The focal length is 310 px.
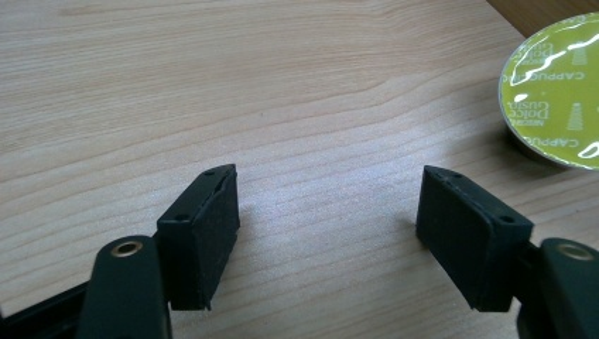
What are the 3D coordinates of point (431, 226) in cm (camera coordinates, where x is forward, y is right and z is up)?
(8.5, 3.7, -1.6)

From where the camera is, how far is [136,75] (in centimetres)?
14.5

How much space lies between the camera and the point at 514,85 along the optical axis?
106 mm

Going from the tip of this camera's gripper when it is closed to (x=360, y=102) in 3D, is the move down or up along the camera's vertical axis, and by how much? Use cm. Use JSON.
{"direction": "up", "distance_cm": 3.7}

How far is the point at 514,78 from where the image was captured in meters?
0.107

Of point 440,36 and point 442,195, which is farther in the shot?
point 440,36

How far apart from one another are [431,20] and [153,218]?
0.552 ft

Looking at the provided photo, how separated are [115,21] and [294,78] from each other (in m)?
0.107

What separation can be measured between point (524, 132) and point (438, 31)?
8.4cm

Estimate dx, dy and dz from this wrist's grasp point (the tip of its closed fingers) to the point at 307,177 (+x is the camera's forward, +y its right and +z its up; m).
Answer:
(0.004, -0.007, 0.005)

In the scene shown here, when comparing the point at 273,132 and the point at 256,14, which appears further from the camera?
the point at 256,14

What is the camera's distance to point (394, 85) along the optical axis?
142mm

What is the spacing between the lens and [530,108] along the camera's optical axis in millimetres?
103

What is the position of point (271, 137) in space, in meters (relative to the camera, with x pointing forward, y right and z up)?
(0.127, -0.011, 0.013)

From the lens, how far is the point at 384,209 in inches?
4.38

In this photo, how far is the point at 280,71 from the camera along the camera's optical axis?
0.146 m

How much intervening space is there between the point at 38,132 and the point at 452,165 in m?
0.172

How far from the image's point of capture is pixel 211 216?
75 mm

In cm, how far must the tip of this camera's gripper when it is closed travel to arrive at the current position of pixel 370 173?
2.0

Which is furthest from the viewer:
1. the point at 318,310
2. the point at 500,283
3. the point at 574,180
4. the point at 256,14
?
the point at 256,14

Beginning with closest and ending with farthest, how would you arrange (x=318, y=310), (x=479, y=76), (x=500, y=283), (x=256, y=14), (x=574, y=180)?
(x=500, y=283) < (x=318, y=310) < (x=574, y=180) < (x=479, y=76) < (x=256, y=14)

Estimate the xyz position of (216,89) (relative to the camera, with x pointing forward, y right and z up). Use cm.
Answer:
(14.0, -3.8, 3.7)

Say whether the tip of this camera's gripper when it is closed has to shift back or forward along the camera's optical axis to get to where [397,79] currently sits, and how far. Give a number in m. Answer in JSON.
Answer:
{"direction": "forward", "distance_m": 0.030}

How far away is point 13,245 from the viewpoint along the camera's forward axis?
0.345ft

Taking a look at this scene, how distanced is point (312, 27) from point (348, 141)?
75 mm

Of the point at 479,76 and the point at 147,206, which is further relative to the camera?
the point at 479,76

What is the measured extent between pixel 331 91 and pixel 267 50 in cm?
4.1
